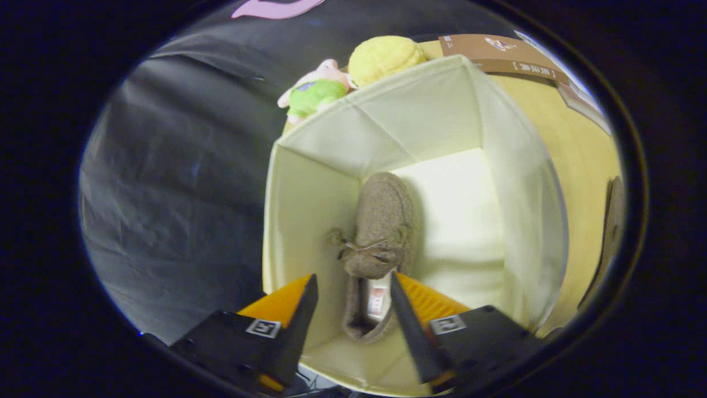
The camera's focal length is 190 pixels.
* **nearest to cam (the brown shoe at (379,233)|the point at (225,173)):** brown shoe at (379,233)
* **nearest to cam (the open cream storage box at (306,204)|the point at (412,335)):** point at (412,335)
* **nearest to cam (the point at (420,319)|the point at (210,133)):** point at (420,319)
